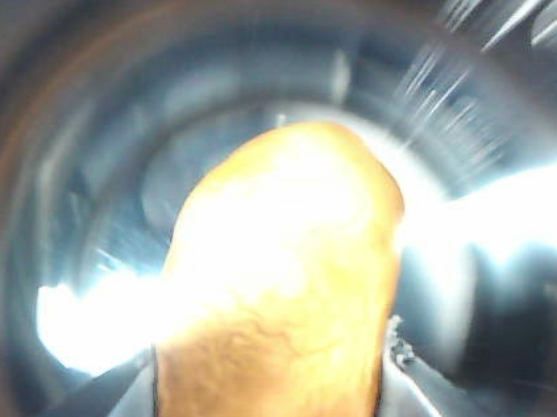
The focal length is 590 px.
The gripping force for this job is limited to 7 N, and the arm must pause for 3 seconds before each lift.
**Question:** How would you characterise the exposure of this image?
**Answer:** The image is strongly overexposed in places, with glaring white highlights that wash out detail.

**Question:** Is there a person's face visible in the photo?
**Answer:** No, there is not.

**Question:** the depth at the surface at (x=229, y=66)? [millimetres]
**Answer:** Depth: 197 mm.

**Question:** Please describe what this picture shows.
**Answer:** A close-up view shows a rounded, orange-brown object resembling a potato in front of a shiny, dark grey metallic surface with curved rings and bright reflections.

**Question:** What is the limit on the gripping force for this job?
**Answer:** 7 N

**Question:** Is the surface at (x=382, y=209) or is the surface at (x=520, y=124) the farther one from the camera?
**Answer:** The surface at (x=520, y=124) is farther.

**Question:** what depth is the orange-brown potato @ (x=277, y=320) at
[millimetres]
**Answer:** The depth is 115 mm.

